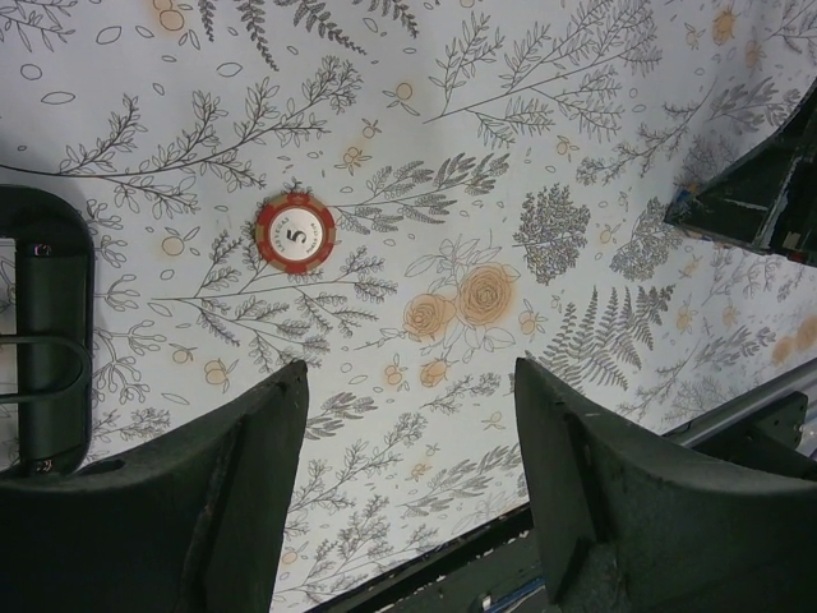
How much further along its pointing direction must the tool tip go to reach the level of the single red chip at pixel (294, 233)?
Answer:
around 4.2 inches
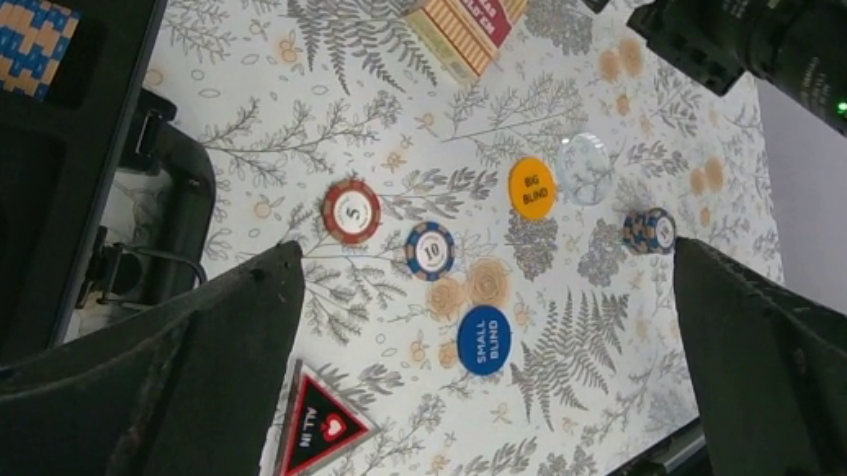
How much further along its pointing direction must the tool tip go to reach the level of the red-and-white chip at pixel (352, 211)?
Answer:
around 6.2 inches
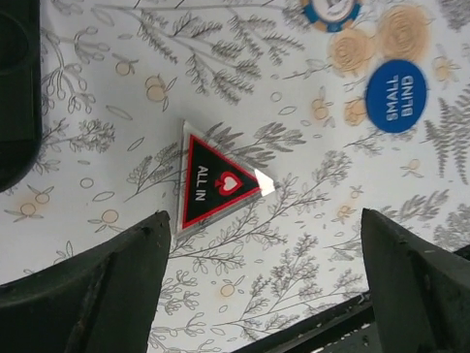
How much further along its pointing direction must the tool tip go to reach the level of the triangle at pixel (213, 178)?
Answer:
around 2.3 inches
